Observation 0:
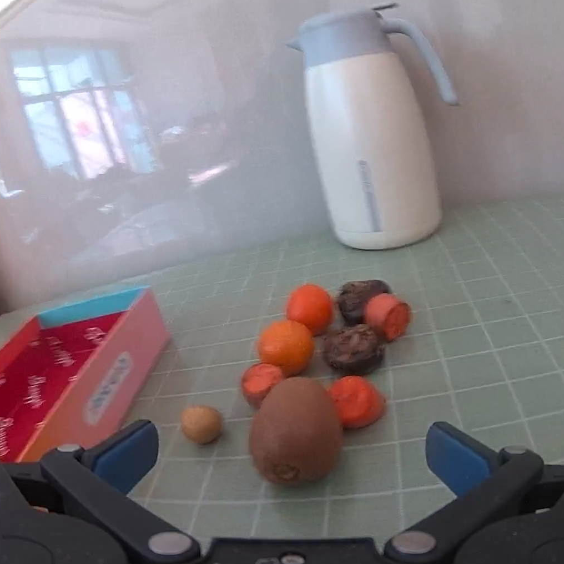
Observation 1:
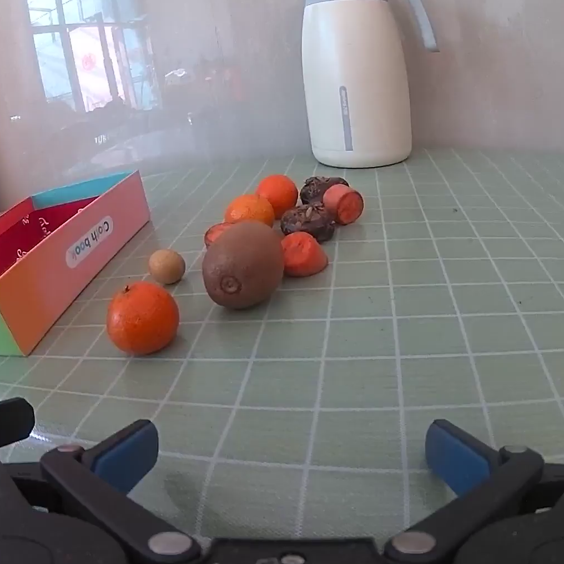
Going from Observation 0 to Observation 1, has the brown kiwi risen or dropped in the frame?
risen
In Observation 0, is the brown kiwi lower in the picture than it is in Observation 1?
yes
